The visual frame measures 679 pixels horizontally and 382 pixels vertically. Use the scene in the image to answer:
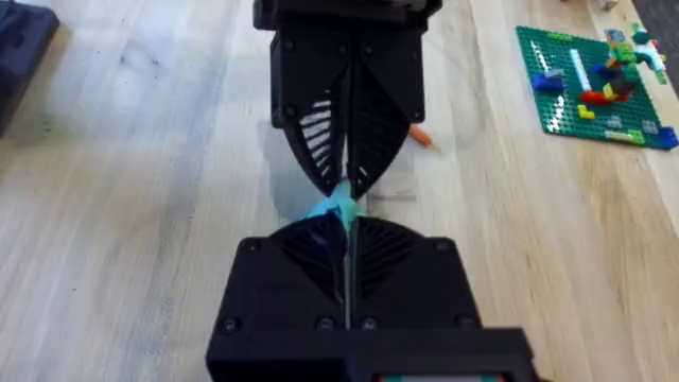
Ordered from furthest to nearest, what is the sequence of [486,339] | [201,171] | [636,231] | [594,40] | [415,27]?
[594,40] > [636,231] > [201,171] > [415,27] > [486,339]

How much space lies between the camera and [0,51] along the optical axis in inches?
12.68

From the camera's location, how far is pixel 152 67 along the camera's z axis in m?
0.355

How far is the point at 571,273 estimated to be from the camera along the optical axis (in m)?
0.341

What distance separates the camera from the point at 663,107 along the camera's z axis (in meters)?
0.466

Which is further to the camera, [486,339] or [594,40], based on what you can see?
[594,40]

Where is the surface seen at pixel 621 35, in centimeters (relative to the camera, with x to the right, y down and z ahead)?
(32.0, -17.4, 44.8)

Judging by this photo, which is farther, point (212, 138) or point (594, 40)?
point (594, 40)

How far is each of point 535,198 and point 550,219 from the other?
23mm

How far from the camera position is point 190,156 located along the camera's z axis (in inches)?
12.68

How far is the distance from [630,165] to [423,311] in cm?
41.2

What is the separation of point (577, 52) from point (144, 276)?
53.0 cm

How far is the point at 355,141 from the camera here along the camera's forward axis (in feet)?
0.757

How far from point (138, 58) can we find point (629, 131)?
20.27 inches

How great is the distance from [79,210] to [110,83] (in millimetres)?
121

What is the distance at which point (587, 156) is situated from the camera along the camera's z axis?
1.346 feet

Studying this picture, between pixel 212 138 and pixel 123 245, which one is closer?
pixel 123 245

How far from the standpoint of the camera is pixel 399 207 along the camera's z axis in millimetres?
338

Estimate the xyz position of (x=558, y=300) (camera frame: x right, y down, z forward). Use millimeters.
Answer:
(181, 97, 327)

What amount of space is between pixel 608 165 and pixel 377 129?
0.316 m

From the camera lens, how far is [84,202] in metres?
0.289

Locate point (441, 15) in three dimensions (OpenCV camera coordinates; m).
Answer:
(0.119, -0.207, 0.471)

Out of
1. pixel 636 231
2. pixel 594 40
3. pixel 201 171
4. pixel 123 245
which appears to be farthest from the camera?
pixel 594 40
